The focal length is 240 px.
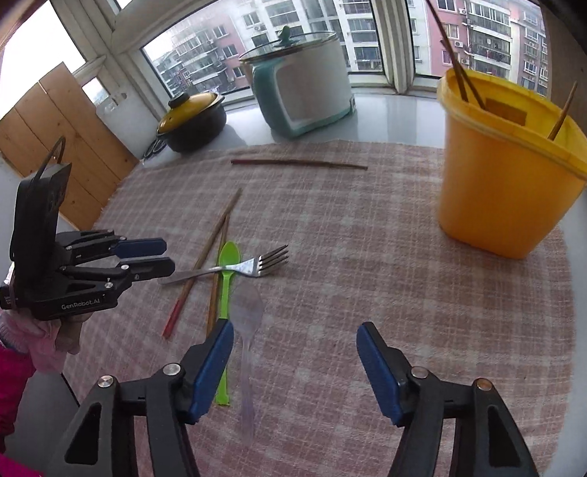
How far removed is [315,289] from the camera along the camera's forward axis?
8.58 inches

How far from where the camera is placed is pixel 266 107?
0.971 feet

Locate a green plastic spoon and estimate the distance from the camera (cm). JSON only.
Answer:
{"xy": [226, 285], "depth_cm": 24.3}

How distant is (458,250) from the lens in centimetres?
19.5

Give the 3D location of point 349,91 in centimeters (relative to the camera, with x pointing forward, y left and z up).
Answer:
(34.9, -9.5, 25.5)

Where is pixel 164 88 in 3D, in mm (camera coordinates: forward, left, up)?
(574, 405, 490)

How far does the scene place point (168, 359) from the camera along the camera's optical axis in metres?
0.217

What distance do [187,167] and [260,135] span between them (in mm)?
155

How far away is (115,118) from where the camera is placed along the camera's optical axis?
48.0 centimetres

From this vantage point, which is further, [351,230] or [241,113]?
[241,113]

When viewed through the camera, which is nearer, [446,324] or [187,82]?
[446,324]

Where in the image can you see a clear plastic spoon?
(247, 313)

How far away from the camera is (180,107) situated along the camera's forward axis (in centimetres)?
41.1

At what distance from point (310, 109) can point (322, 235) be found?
21.4cm

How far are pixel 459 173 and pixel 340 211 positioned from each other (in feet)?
0.453

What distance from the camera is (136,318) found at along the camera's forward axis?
26.2cm

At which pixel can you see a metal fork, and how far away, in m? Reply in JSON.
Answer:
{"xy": [247, 266], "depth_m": 0.252}

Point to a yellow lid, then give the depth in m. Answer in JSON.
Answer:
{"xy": [187, 109], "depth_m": 0.406}

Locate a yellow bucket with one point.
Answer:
(501, 176)

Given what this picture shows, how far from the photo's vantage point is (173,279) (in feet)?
0.907

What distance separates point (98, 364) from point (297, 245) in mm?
354

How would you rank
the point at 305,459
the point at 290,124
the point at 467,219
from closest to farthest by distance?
the point at 305,459 < the point at 467,219 < the point at 290,124
